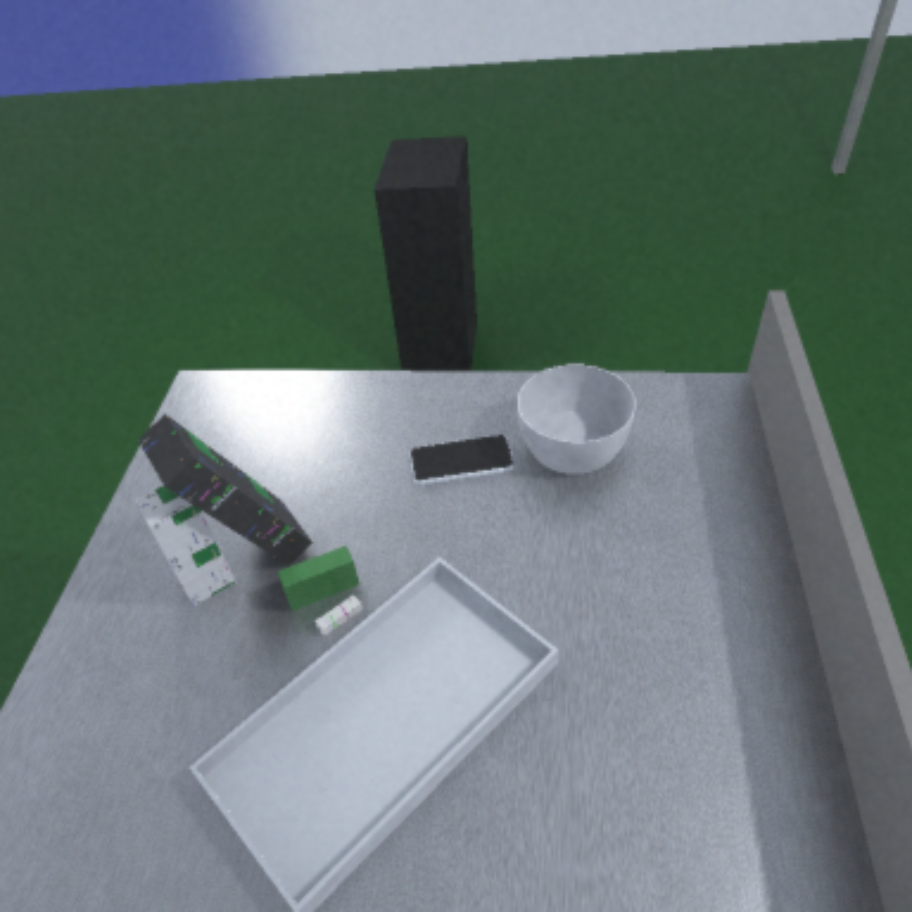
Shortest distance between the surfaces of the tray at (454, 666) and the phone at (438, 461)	6 inches
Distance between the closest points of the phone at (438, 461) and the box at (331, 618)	8 inches
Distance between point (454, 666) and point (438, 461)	13 inches
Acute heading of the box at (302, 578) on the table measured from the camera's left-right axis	24 degrees
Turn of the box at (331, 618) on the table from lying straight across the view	39 degrees
